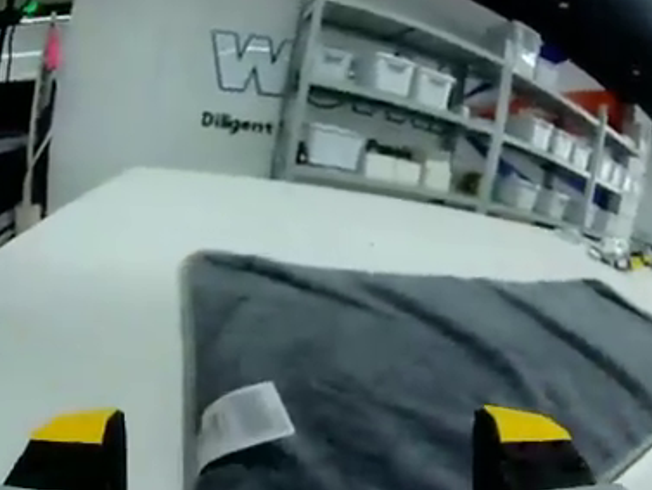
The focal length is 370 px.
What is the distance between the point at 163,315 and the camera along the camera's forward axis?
0.817 ft

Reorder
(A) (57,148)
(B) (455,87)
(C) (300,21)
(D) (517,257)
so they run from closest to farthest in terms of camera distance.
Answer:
(D) (517,257) < (A) (57,148) < (C) (300,21) < (B) (455,87)

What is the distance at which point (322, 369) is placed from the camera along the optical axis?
22.3cm

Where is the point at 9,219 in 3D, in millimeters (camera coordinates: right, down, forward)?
(-2083, -191, 1762)

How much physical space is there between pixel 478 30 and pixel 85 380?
3753 mm

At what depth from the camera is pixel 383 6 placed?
254.5 cm

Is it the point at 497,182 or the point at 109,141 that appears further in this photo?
the point at 497,182

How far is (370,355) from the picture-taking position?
25.1 centimetres

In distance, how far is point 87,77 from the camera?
2009 millimetres

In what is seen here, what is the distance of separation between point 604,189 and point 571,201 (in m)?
1.383

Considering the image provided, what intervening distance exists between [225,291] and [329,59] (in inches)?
87.39

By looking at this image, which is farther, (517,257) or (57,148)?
(57,148)

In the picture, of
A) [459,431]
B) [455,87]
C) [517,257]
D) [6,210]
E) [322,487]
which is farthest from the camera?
[455,87]

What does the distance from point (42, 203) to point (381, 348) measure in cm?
274.4

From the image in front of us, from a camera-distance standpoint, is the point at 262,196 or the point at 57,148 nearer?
the point at 262,196

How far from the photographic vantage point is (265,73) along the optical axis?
2478 mm

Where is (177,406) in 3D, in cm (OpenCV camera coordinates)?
(-7.6, 8.4, 16.7)

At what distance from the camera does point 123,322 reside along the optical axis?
0.739ft

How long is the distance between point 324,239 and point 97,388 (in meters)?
0.405

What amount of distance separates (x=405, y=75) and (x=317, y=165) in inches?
32.82

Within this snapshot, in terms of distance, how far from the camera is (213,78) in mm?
2379

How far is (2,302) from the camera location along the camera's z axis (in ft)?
0.645

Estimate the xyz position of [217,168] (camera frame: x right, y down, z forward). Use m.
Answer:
(-0.795, -0.564, 2.582)
